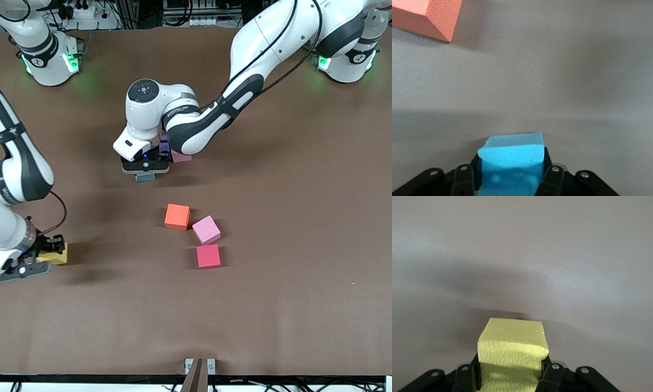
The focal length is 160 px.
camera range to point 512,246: 21.7 cm
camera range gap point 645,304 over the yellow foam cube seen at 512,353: 10.3 cm
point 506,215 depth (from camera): 21.3 cm
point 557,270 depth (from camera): 21.9 cm
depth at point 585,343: 22.8 cm
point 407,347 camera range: 23.0 cm
